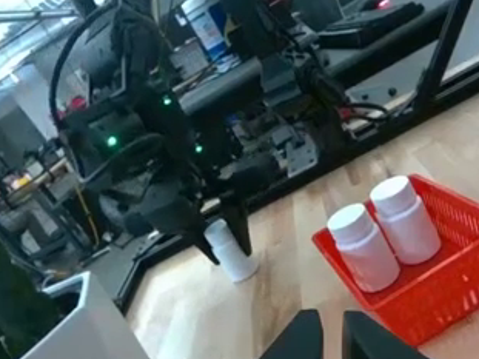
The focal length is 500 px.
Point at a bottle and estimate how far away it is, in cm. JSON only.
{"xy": [362, 245], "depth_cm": 40.1}
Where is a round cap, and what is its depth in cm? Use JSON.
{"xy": [393, 194], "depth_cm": 41.5}
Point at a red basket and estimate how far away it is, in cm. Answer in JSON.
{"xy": [444, 287], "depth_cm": 34.4}
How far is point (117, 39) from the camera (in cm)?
48.1
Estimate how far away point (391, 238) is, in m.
0.44
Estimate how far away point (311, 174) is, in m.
0.78
